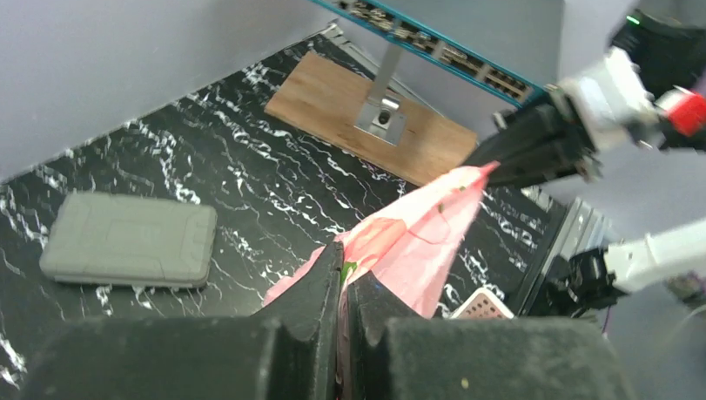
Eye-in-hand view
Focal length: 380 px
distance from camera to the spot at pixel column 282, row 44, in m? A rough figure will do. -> approximately 0.85 m
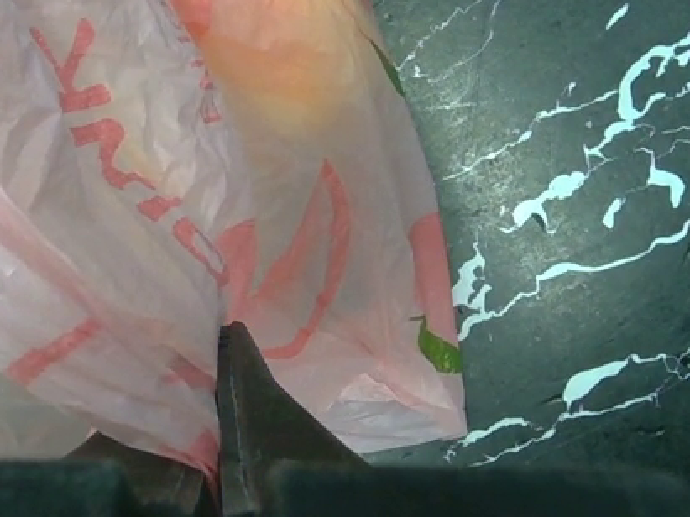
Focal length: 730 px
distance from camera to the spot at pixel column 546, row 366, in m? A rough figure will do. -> approximately 0.30 m
